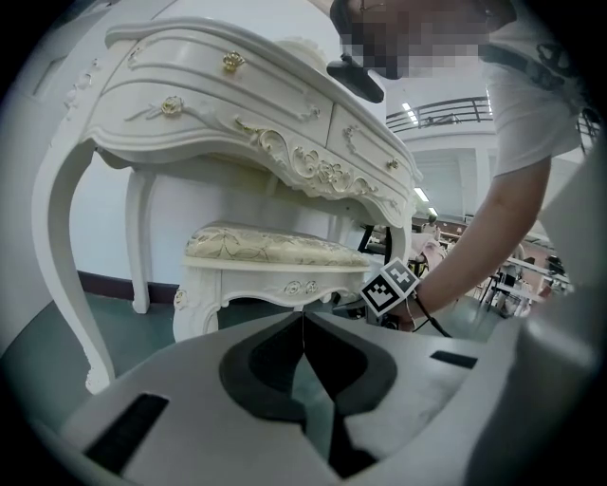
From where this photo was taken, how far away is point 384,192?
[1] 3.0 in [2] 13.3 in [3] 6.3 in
[2]
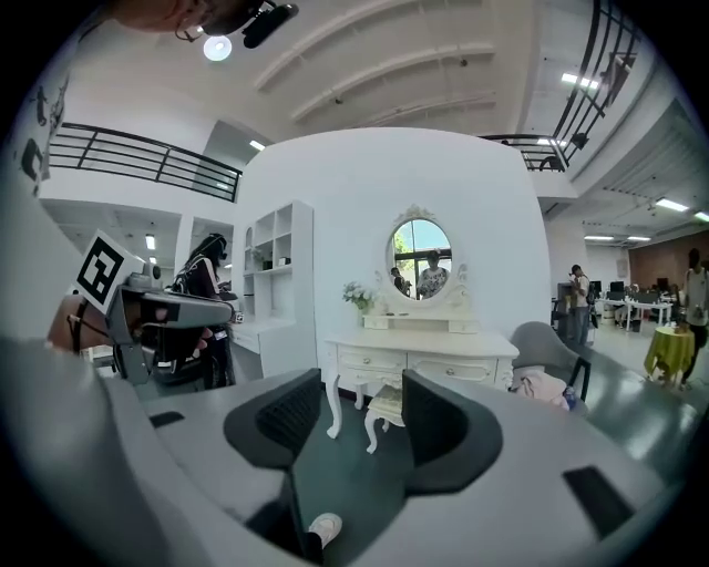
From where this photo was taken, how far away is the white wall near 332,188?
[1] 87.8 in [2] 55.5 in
[2]
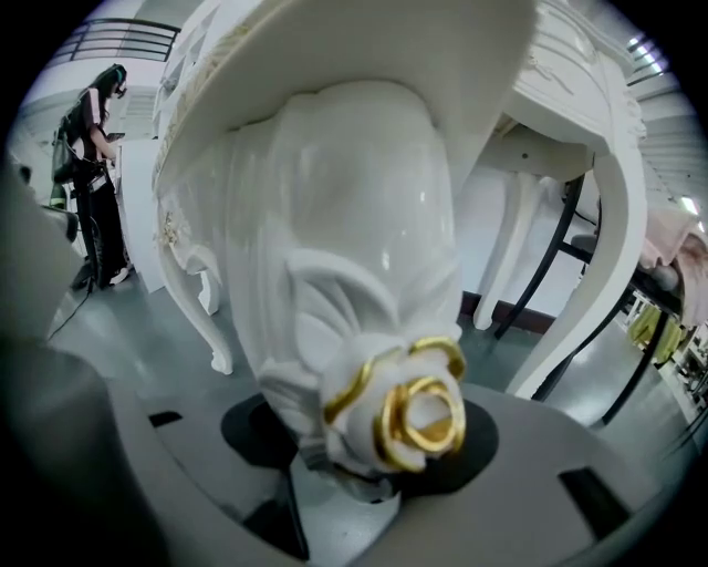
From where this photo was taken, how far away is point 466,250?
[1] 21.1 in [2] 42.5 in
[1]
